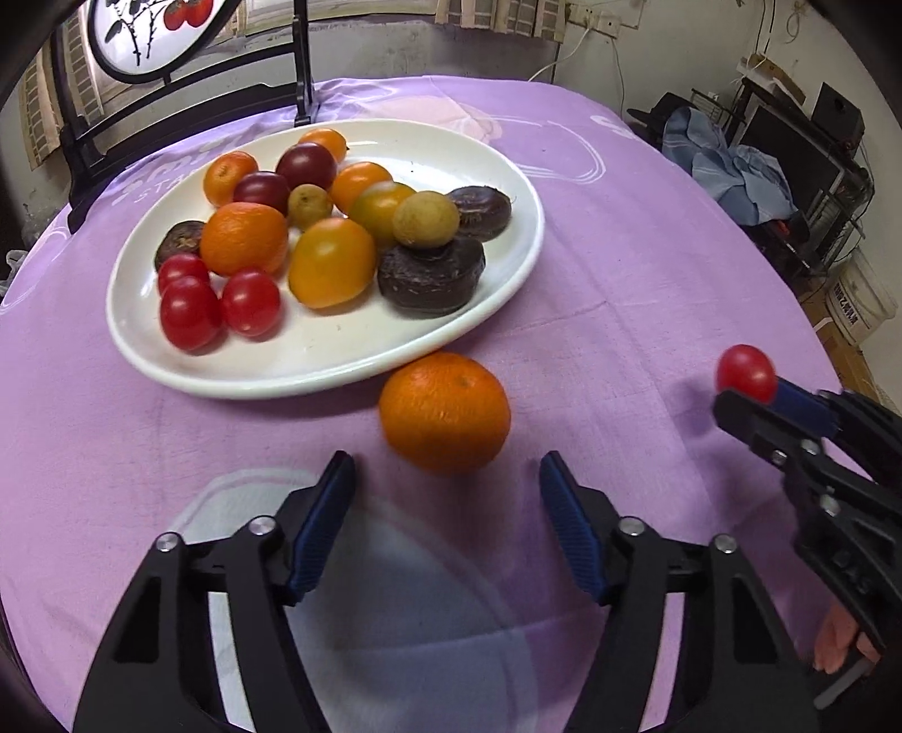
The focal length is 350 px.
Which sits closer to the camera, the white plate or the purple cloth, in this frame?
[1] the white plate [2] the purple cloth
2
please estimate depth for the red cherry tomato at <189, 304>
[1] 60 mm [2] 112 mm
2
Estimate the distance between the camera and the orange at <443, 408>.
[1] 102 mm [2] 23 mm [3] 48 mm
1
